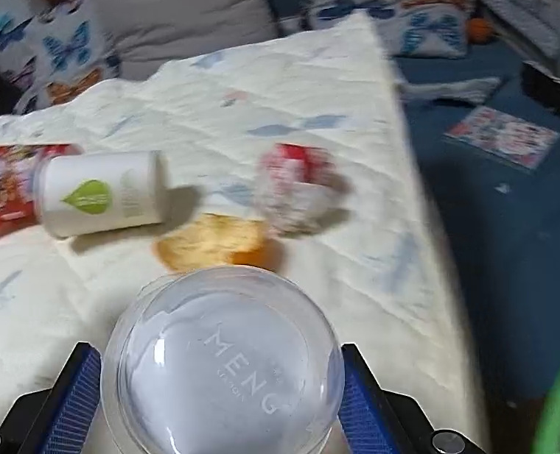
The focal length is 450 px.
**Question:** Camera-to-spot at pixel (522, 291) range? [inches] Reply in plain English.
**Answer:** 22.7 inches.

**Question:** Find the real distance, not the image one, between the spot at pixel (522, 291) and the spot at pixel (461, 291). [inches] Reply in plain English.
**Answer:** 3.7 inches

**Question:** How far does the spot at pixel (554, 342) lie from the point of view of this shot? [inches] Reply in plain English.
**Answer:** Estimated at 19.9 inches.

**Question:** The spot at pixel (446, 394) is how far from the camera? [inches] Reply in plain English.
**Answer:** Depth: 7.4 inches.

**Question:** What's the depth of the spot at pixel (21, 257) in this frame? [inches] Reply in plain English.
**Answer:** Maybe 12.9 inches.

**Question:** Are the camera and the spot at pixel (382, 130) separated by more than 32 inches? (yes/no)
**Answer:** No

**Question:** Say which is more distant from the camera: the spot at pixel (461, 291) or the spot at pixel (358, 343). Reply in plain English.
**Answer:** The spot at pixel (461, 291) is the more distant one.

